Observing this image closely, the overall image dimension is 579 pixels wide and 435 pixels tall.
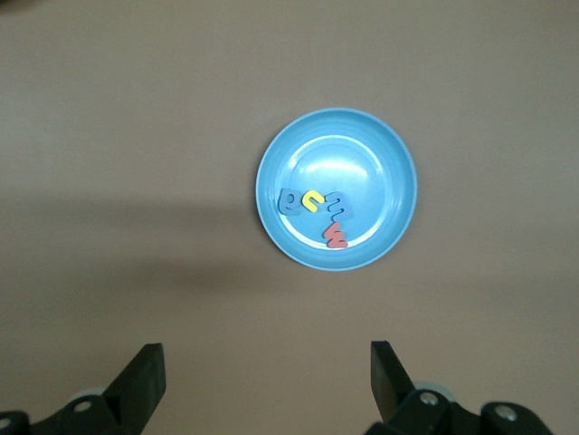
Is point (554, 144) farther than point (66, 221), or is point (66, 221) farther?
point (554, 144)

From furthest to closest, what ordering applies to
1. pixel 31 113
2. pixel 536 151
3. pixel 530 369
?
1. pixel 530 369
2. pixel 536 151
3. pixel 31 113

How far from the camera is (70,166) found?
42.0cm

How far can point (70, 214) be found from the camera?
0.427m

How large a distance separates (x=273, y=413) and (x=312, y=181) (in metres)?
0.322

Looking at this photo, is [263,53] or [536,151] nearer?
[263,53]

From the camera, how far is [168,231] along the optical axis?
43.8cm

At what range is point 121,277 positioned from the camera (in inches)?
17.38

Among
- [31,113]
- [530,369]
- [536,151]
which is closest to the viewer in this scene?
[31,113]

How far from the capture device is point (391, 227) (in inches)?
17.49

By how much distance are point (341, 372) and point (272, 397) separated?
10.0cm

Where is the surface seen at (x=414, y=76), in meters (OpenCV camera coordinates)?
(0.155, -0.178, 0.437)

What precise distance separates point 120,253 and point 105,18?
0.911 ft

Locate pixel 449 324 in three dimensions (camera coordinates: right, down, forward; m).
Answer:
(0.218, 0.146, 0.482)

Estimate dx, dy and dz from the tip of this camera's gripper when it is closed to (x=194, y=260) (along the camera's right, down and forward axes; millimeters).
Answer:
(-112, -7, 282)

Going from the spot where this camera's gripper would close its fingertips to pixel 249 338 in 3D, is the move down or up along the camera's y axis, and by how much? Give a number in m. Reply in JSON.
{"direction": "down", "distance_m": 0.099}

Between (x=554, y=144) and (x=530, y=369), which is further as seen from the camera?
(x=530, y=369)

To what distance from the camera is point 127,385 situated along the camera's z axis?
11.6 centimetres

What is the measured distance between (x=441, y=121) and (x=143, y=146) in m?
0.374

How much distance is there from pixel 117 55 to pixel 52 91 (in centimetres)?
8.7

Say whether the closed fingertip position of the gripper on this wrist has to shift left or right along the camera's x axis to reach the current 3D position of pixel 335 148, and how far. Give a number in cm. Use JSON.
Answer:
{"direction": "right", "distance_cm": 6.5}

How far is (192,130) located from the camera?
426 millimetres

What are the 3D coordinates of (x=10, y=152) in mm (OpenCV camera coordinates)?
(-335, -79, 413)

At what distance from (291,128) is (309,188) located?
0.077 metres

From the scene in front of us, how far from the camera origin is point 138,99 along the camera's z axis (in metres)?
0.416

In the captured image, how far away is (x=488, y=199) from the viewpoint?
463mm

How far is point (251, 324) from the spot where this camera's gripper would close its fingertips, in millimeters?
312
